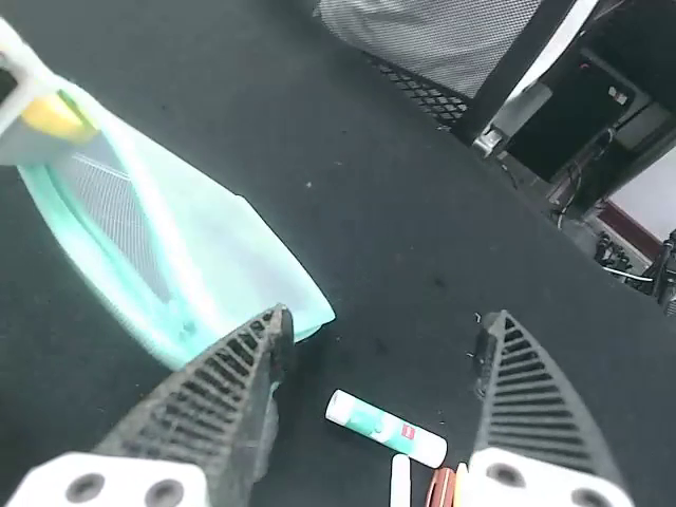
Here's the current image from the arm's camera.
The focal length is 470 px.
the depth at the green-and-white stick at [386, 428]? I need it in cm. Roughly 31 cm.
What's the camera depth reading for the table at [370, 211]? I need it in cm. Close to 41 cm.
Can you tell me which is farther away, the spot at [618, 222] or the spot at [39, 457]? Farther: the spot at [618, 222]
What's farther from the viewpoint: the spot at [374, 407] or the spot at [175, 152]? The spot at [175, 152] lies farther out.
